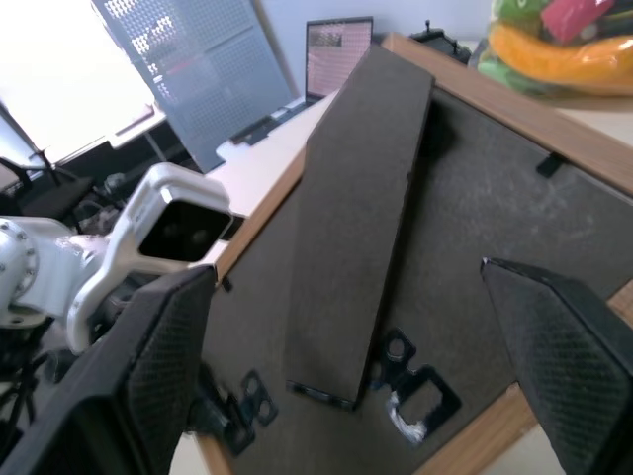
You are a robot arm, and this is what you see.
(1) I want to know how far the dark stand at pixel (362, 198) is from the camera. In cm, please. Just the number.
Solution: 13.9
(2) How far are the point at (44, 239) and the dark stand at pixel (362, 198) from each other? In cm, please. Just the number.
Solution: 21.1
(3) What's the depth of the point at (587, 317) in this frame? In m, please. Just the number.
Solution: 0.067
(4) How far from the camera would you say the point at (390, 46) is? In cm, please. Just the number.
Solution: 15.9
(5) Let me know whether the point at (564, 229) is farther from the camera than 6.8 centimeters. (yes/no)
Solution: yes
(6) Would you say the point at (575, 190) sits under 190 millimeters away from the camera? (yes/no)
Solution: yes
